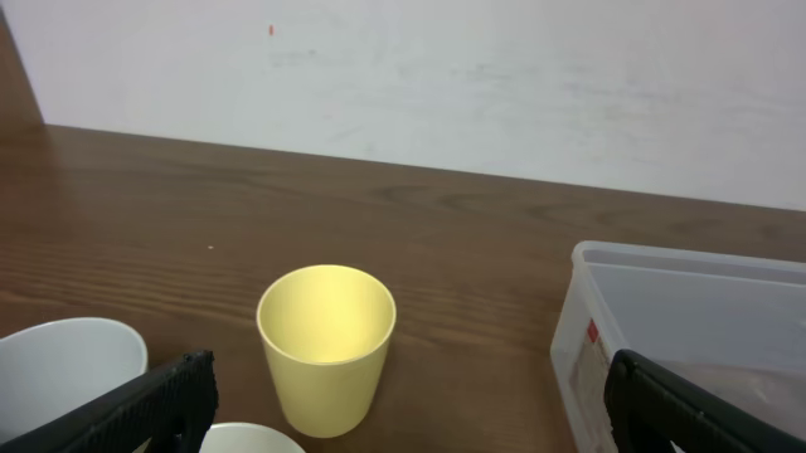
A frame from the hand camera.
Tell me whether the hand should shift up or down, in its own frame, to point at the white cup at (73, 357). To aim directly at the white cup at (73, 357), the end effector must shift, in its own frame, down.
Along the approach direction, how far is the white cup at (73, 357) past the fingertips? 3.2 inches more.
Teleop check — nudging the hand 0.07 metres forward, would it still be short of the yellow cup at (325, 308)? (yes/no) yes
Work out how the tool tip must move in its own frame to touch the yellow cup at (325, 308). Go 2.0 inches left, 3.5 inches down and 5.6 inches forward.
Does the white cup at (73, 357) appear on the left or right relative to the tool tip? Pretty sure it's left.
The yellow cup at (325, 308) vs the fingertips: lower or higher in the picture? In the picture, the yellow cup at (325, 308) appears higher than the fingertips.
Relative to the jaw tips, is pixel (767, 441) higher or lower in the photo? In the photo, pixel (767, 441) appears lower than the jaw tips.
